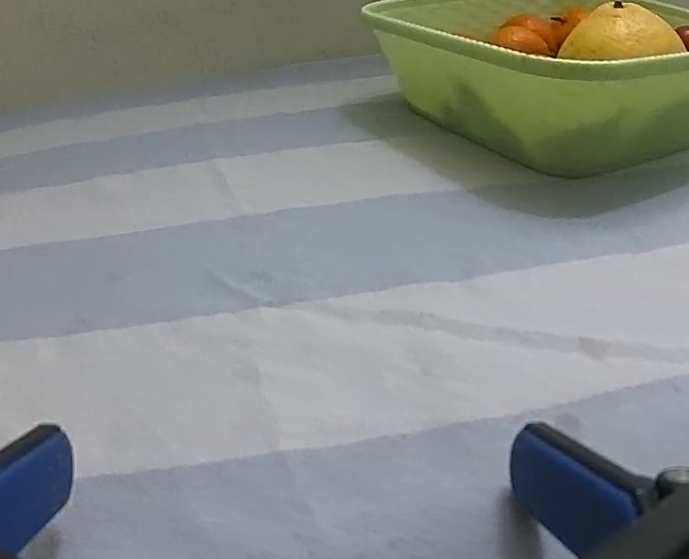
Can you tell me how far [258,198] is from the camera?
0.28 metres

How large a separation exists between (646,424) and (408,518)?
0.07m

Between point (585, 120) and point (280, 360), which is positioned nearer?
point (280, 360)

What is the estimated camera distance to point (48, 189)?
30.4 centimetres

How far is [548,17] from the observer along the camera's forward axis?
1.353 ft

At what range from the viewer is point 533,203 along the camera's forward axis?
0.858 feet

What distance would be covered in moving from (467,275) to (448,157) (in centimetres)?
9.6

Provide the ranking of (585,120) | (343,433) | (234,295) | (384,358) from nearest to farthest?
(343,433)
(384,358)
(234,295)
(585,120)

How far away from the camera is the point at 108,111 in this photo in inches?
16.15

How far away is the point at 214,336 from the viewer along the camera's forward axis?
0.20 meters

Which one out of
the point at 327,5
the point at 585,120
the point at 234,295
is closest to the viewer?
the point at 234,295

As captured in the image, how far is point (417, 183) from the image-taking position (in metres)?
0.28

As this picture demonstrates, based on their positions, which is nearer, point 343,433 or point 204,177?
point 343,433

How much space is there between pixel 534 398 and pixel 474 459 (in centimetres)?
2.7

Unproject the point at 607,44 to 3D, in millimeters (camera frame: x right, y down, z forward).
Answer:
(114, -100, 275)

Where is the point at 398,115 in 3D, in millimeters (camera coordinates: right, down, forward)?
(28, -85, 355)

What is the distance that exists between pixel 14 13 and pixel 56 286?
11.28 inches

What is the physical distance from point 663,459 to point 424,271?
10.1 centimetres

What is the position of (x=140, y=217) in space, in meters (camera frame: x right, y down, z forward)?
(-0.082, -0.025, 0.272)

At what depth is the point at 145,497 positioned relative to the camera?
154 mm

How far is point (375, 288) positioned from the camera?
0.725ft

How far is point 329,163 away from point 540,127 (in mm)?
94

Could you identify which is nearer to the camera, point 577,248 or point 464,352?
point 464,352
